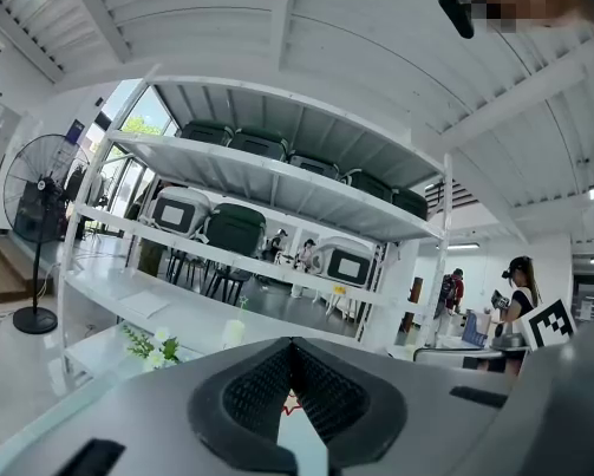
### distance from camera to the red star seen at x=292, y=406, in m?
~0.390m.

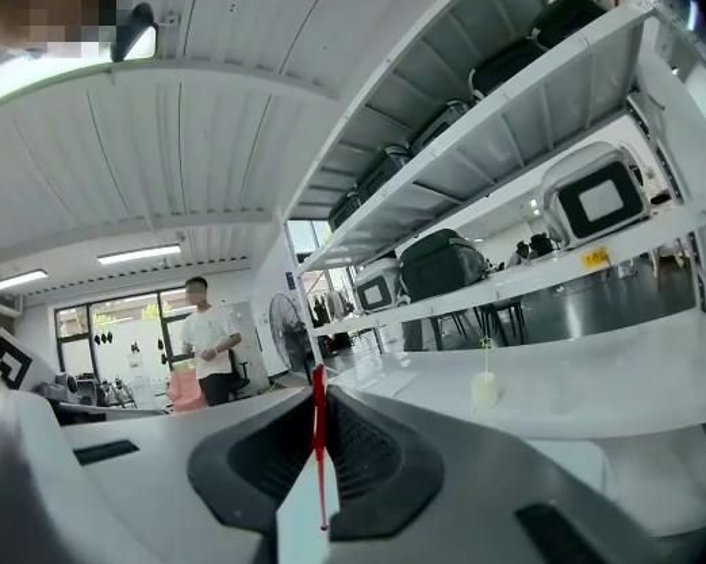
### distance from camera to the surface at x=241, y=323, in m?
~3.495m.

